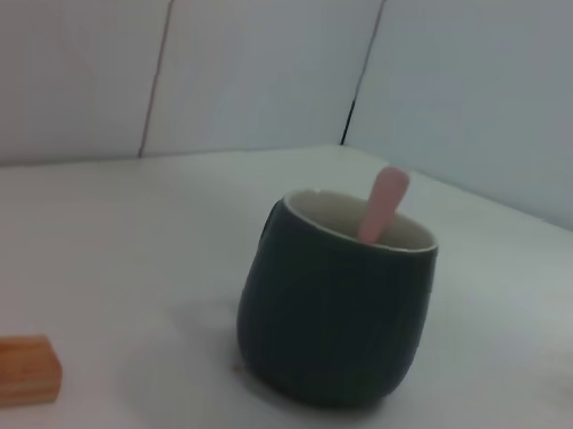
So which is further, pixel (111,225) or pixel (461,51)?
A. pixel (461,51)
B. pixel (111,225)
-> A.
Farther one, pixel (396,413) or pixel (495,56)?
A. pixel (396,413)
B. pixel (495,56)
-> B.
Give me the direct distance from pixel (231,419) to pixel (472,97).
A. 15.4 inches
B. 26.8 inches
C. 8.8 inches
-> B.
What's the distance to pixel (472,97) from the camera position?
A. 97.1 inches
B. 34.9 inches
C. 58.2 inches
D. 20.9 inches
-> B.
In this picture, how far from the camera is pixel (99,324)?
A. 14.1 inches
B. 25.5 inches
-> A.
